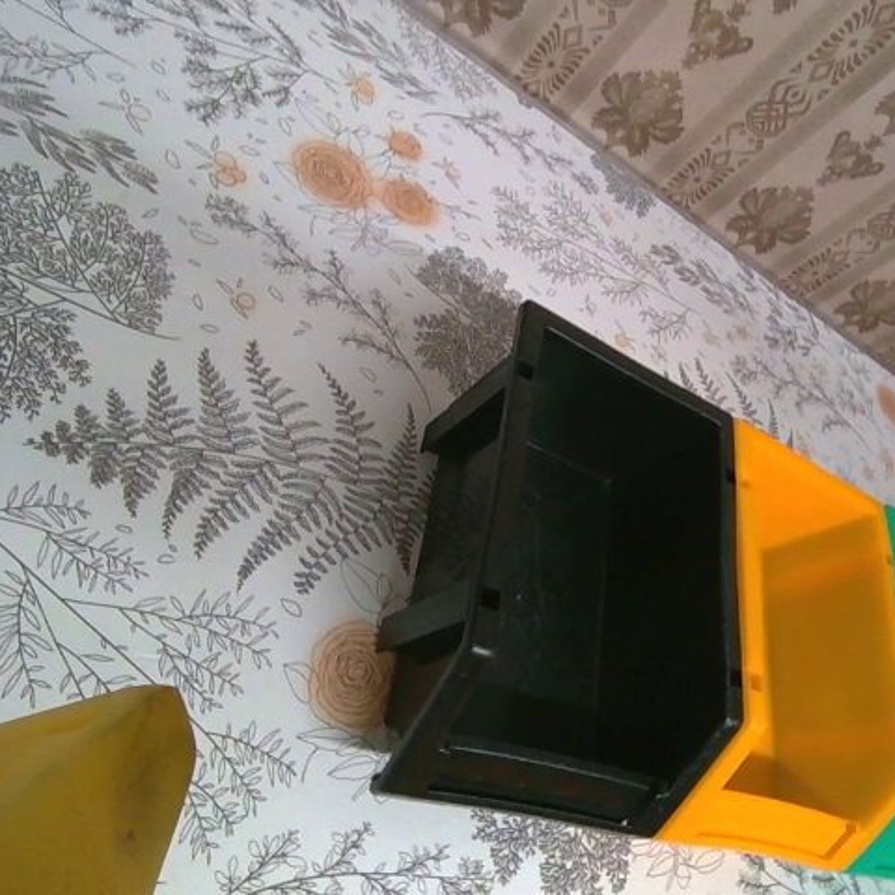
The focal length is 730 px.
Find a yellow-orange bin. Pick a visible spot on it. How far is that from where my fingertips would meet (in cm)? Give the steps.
Where the fingertips would meet: at (549, 714), depth ≈ 9.4 cm
Yellow-orange bin: at (813, 778), depth ≈ 35.9 cm
Ahead = object depth − fingertip depth = 35.9 − 9.4 = 26.5 cm
Right of the fingertips ≈ 13.7 cm
Down from the fingertips ≈ 13.0 cm
Straight-line distance = √(ahead² + right² + down²) = √(26.5² + 13.7² + 13.0²) = 32.5 cm
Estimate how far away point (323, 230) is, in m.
0.341
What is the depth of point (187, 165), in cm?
31.2
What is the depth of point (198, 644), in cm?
24.5
